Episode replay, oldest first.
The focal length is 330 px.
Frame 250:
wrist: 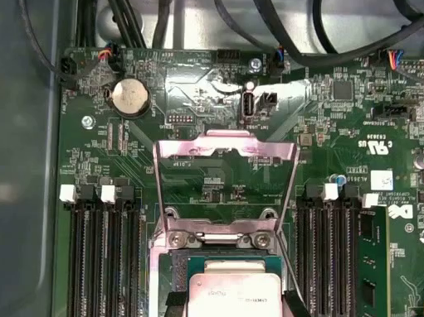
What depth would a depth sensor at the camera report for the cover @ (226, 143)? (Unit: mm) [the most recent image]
about 135 mm

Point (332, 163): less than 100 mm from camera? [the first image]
no

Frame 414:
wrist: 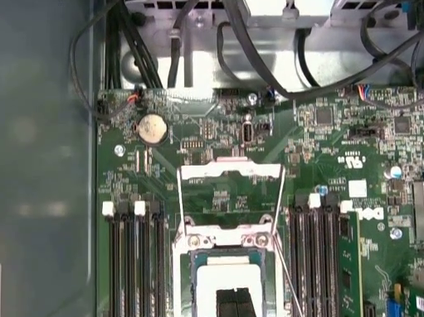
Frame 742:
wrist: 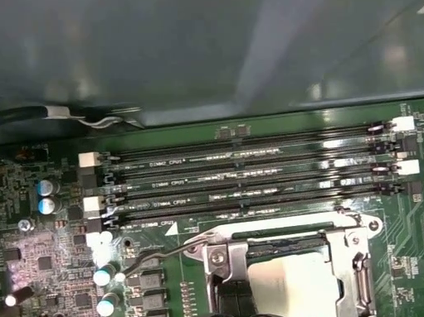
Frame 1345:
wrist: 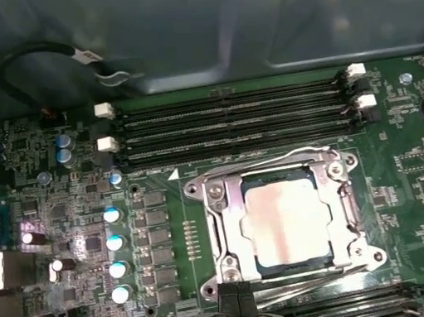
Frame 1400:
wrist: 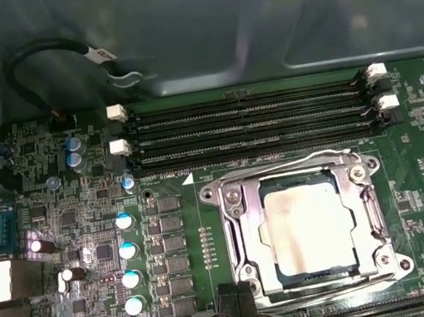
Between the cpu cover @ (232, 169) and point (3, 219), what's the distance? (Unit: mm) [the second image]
about 138 mm

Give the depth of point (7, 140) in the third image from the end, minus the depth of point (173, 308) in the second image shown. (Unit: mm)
-69 mm

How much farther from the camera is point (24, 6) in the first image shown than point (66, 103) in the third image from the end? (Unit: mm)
28 mm

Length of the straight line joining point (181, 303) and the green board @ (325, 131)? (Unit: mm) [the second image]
about 157 mm

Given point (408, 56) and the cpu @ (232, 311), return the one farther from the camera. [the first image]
point (408, 56)

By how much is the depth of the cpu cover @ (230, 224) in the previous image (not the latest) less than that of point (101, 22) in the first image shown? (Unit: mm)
33 mm

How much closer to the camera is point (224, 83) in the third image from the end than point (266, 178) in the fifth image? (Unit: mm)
64 mm

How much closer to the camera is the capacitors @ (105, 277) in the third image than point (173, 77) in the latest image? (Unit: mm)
31 mm

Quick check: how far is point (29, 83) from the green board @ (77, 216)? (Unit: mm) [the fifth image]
about 71 mm

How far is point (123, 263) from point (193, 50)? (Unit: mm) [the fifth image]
about 115 mm

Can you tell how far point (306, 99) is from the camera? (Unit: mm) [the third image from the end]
about 150 mm

